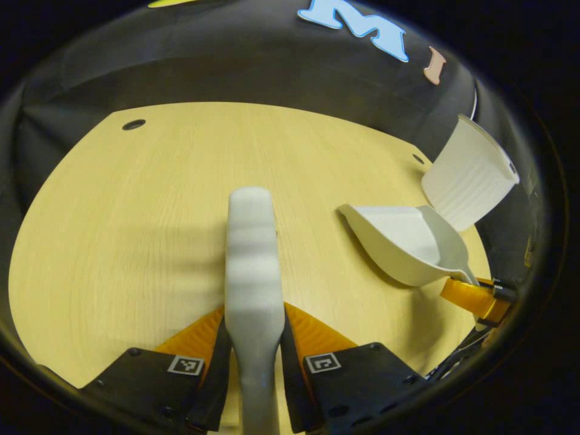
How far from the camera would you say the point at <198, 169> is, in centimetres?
25.5 centimetres
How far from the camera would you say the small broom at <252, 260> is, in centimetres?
12.7 centimetres
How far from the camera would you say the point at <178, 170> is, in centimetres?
24.2 centimetres
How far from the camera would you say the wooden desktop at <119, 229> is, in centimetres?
16.0 centimetres
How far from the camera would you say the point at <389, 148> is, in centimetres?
56.6 centimetres
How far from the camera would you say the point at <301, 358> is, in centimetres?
7.3 centimetres
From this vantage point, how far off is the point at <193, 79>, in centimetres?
32.4 centimetres
